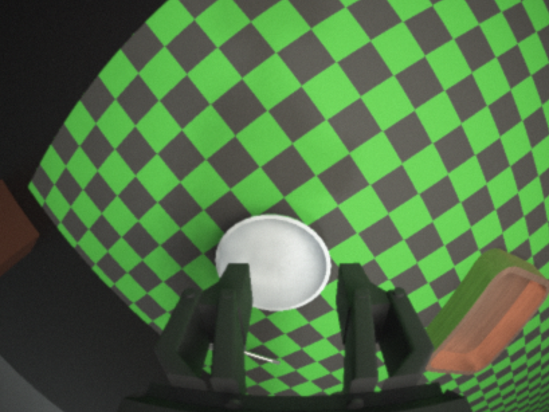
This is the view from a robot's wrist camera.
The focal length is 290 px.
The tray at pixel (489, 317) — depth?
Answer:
roughly 27.3 cm
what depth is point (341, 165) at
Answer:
roughly 22.6 cm
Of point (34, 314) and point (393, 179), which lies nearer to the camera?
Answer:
point (393, 179)
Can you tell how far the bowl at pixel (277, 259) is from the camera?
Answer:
roughly 25.9 cm
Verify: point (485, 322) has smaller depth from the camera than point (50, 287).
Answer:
yes
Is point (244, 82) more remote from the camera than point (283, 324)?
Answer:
no
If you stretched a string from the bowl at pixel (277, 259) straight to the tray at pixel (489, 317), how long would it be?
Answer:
roughly 27.6 cm
